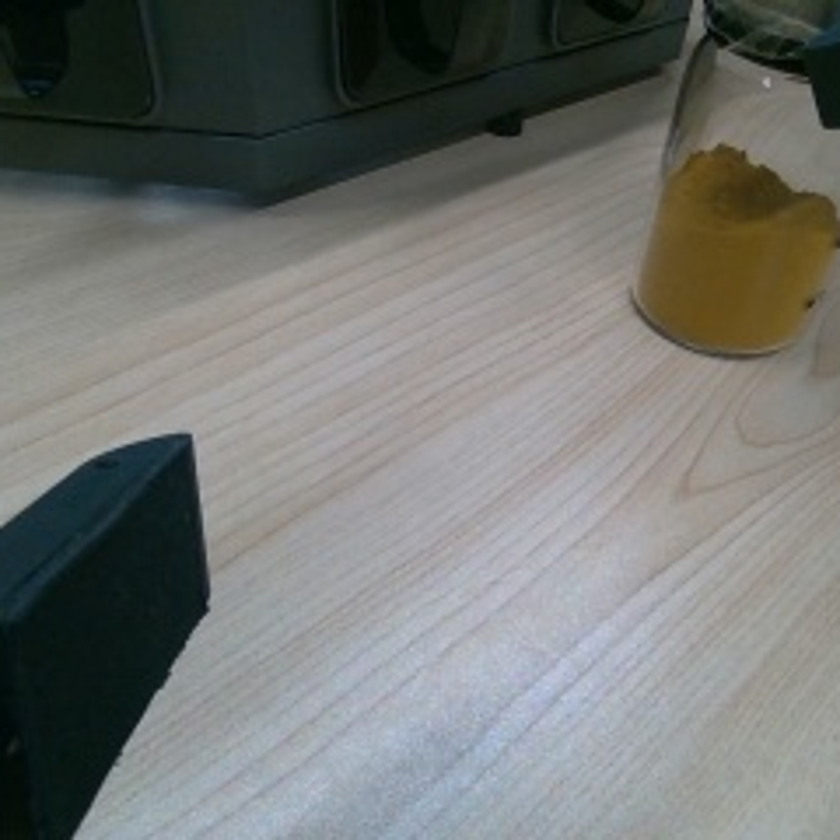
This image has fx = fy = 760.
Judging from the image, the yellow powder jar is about seven centimetres long.
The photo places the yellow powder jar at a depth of nineteen centimetres.
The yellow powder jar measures five centimetres across.
